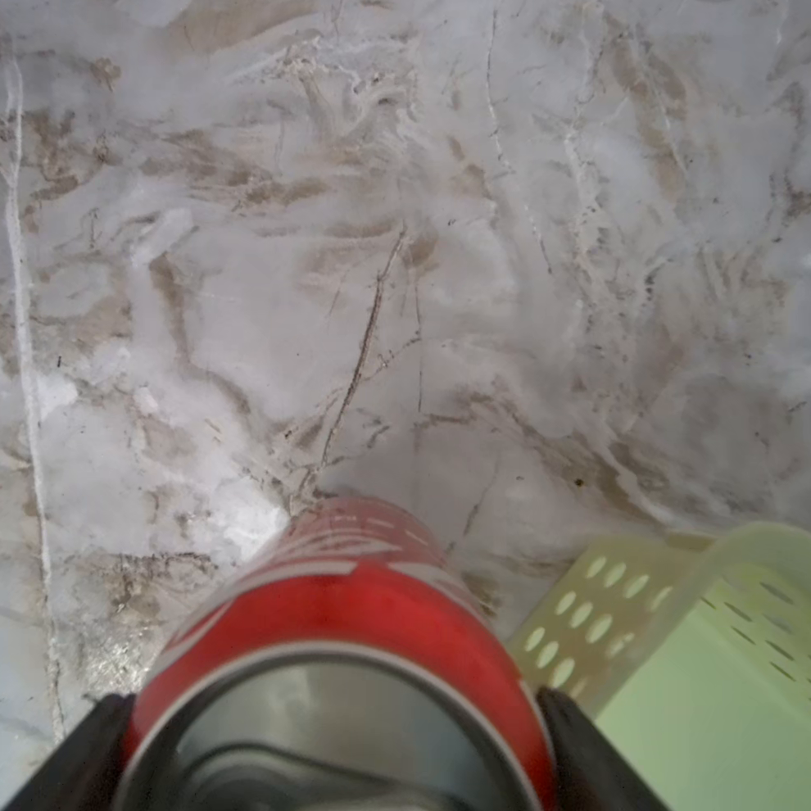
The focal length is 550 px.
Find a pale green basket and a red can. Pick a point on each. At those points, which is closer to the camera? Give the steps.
Pale green basket: pixel (745, 665), depth ≈ 19.0 cm
Red can: pixel (341, 747), depth ≈ 6.6 cm
Compare the depths: 6.6 < 19.0
Closer to the camera: red can
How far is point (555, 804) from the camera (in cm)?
7.5
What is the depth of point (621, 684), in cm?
12.2
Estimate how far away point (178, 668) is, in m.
0.07
